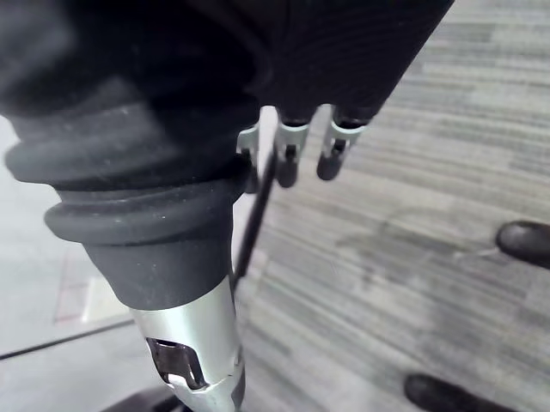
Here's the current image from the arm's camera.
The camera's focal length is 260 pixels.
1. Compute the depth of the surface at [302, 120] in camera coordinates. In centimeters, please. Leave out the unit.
10.8
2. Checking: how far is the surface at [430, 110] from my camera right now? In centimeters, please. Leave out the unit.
55.4
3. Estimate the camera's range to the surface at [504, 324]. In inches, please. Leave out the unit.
18.7
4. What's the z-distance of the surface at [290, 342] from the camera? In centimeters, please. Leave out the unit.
69.2
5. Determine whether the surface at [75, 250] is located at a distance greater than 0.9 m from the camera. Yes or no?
No
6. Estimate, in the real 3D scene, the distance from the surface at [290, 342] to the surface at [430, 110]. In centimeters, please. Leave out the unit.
64.5
